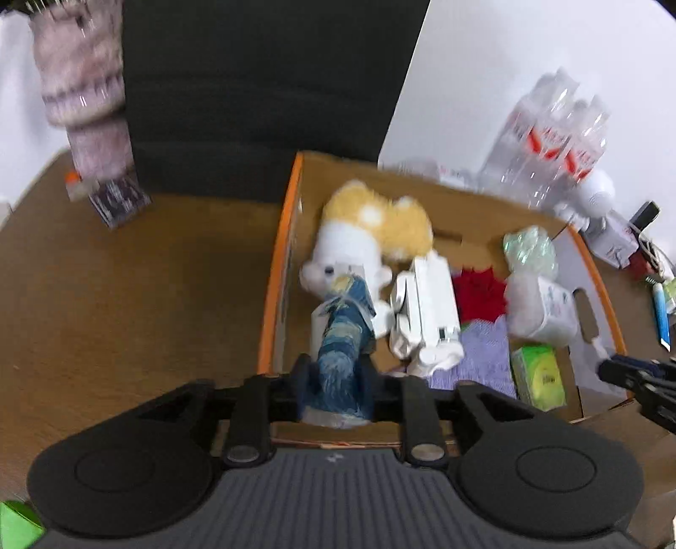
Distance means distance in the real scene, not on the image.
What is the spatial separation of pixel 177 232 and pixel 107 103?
163mm

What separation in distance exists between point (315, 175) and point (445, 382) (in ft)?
0.679

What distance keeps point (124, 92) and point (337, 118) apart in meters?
0.217

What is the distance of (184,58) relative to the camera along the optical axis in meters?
0.189

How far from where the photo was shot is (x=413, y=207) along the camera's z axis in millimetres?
270

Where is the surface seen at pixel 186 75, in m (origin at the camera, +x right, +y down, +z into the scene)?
(-0.126, -0.176, 0.202)

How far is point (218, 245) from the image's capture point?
276 mm

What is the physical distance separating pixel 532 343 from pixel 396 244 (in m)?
0.168

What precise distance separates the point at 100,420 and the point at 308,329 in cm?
18.2

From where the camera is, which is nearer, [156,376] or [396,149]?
[156,376]

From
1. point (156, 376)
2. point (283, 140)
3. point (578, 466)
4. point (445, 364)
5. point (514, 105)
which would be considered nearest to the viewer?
point (578, 466)

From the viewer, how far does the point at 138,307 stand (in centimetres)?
22.6

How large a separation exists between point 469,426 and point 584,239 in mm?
550

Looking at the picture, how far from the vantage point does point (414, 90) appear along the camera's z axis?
1.030ft

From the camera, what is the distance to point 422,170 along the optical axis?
304mm

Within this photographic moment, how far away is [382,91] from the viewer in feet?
0.717

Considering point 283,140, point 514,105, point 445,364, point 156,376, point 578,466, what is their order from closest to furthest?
point 578,466 < point 156,376 < point 445,364 < point 283,140 < point 514,105

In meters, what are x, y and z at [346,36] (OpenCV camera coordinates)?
(0.008, -0.185, 0.182)

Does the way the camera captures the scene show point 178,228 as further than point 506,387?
Yes

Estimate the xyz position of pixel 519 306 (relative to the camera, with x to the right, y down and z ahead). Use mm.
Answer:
(172, 21, 261)

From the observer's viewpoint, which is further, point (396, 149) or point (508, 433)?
point (396, 149)

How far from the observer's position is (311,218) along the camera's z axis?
0.301 metres

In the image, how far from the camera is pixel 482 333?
10.40 inches
